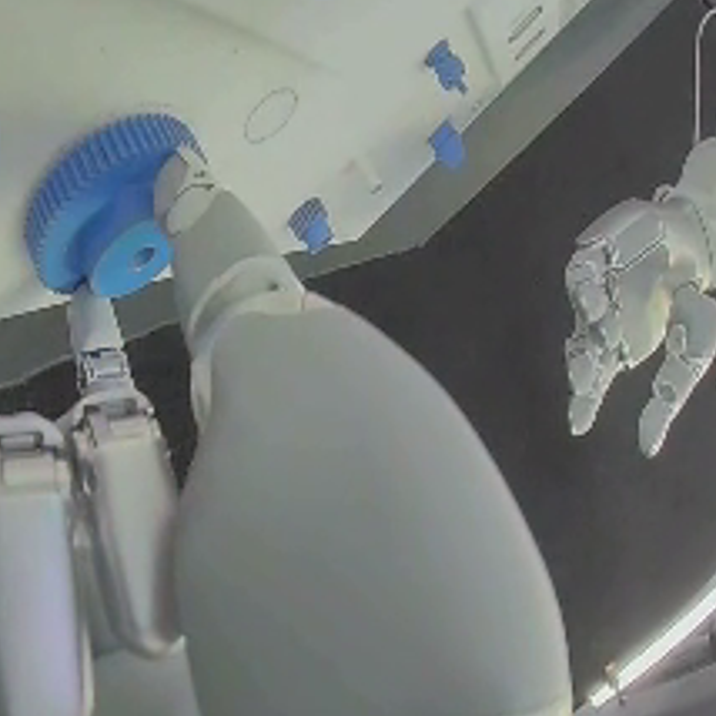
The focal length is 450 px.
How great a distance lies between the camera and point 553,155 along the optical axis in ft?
2.515

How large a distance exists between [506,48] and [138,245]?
24.3 centimetres

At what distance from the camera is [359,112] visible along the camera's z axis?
20.4cm

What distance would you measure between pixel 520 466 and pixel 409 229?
24.83 inches

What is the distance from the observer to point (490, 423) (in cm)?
105.3

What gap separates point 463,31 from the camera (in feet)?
0.673

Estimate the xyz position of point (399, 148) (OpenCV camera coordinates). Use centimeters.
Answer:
(3.1, -11.0, 29.3)

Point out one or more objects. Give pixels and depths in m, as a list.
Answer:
- gear [115, 205]: 0.105 m

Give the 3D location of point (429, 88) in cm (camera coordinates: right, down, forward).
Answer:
(4.5, -11.8, 24.1)

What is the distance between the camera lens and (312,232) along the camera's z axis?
259 millimetres

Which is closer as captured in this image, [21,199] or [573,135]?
[21,199]

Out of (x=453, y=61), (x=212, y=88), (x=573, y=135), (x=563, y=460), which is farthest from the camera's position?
(x=563, y=460)

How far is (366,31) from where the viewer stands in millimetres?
145

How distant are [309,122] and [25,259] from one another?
0.119 metres

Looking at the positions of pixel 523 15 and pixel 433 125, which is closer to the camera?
pixel 523 15

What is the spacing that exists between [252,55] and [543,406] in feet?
3.418

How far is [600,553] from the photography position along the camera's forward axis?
1027 mm

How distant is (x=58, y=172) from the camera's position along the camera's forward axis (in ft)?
0.307
